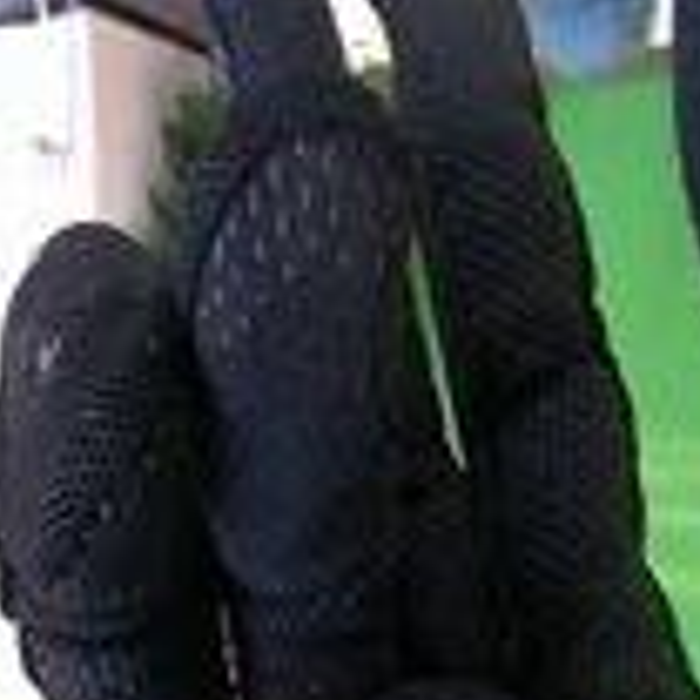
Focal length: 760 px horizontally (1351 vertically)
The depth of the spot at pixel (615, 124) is 79.7 centimetres.
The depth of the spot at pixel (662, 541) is 78.7 centimetres.
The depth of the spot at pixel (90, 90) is 293.0 centimetres.
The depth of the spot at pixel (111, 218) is 300.5 centimetres.
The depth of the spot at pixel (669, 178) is 77.6 centimetres.
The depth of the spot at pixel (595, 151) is 80.7 centimetres.
